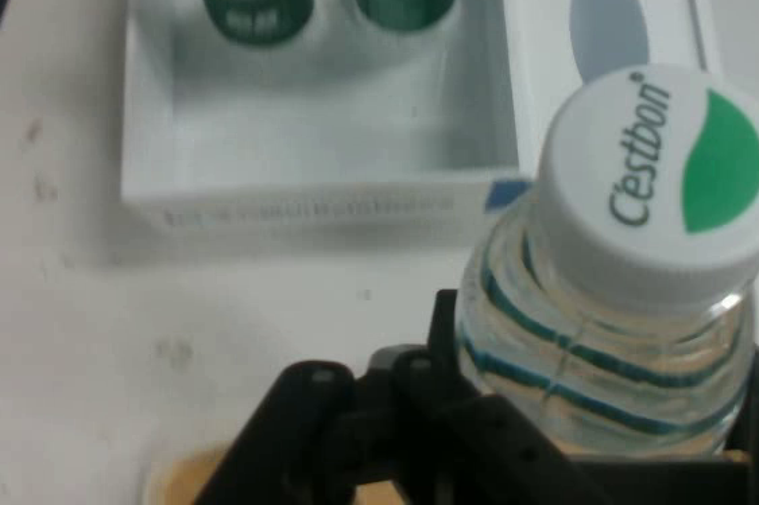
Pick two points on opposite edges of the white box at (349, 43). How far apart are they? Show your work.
Real size ~ 29.9 cm
Endpoints: (127, 46), (713, 40)
Size in the image = sqrt((713 - 127)**2 + (46 - 40)**2) = 586 px
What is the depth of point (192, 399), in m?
0.44
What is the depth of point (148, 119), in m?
0.43
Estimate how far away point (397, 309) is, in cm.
45.8
